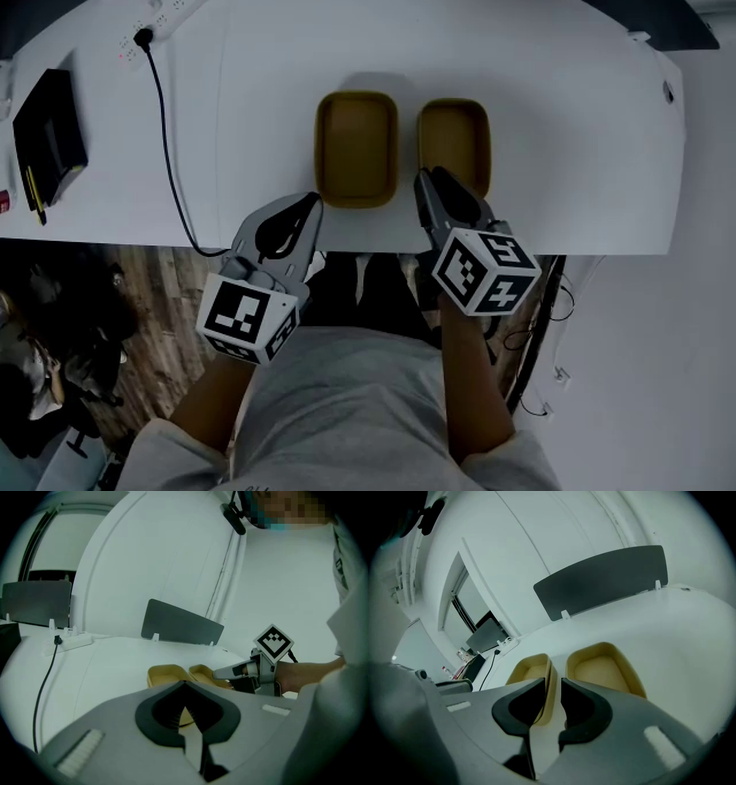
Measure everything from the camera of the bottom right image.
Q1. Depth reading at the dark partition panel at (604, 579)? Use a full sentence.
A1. Measured from the camera, the dark partition panel at (604, 579) is 33.9 centimetres away.

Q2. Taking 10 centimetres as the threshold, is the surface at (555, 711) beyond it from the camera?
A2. Yep.

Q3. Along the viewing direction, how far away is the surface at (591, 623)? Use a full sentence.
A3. The camera is separated from the surface at (591, 623) by 34.8 centimetres.

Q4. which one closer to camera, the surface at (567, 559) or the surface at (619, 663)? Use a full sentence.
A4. Looking at the surface at (567, 559) and the surface at (619, 663), the camera sits closer to the surface at (619, 663).

